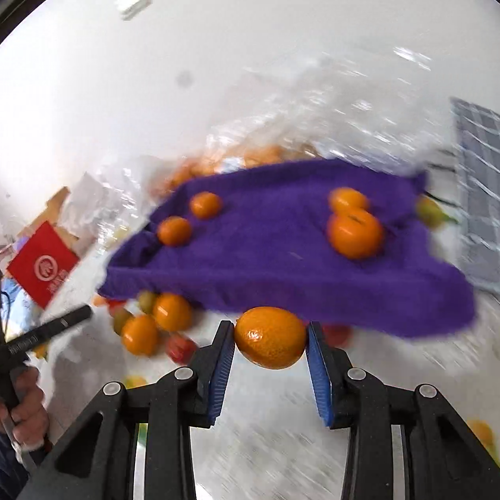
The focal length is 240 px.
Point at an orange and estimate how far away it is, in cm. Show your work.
Location: (270, 337)
Edges: (235, 328), (305, 347)
Apparent size = sqrt((305 - 235)**2 + (347 - 328)**2) = 73 px
Real size ~ 3.4 cm
Depth = focal length * real size / apparent size = 240 * 3.4 / 73 = 11.2 cm
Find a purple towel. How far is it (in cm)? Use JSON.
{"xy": [273, 254], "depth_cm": 22.9}
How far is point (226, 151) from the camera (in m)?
0.419
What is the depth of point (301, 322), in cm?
11.2
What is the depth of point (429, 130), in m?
0.207
